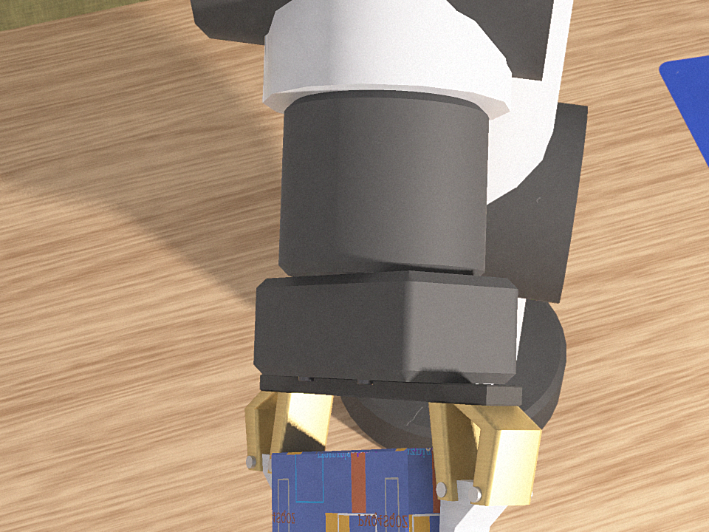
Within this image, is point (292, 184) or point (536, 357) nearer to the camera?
point (292, 184)

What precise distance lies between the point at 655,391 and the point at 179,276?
0.31 meters

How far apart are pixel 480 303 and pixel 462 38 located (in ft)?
0.27

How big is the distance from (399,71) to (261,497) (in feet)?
1.51

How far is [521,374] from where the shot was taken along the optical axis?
878mm

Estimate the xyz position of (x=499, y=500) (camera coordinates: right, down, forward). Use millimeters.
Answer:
(42, 67, 426)

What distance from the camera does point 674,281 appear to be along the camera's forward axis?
0.97m

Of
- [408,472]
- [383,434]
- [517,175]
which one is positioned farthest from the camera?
[383,434]

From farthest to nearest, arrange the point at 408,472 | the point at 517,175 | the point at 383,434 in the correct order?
the point at 383,434, the point at 517,175, the point at 408,472

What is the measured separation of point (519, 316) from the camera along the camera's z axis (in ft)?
2.77

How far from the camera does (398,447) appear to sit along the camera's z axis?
87.2 cm

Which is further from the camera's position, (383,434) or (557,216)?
(383,434)

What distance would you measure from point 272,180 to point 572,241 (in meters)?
0.21

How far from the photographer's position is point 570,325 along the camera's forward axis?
0.95 metres

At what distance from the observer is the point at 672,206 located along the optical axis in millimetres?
1014

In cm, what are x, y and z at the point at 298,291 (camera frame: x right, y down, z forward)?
(-1.8, 0.8, 48.7)

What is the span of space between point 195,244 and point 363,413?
0.621 ft

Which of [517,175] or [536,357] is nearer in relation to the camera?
[517,175]

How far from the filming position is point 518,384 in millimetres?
873

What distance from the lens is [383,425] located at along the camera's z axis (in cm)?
86.5

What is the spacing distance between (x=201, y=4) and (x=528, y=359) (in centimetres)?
45.6

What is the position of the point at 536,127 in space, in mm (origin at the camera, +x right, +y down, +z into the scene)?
(88, -67, 715)

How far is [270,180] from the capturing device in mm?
1027
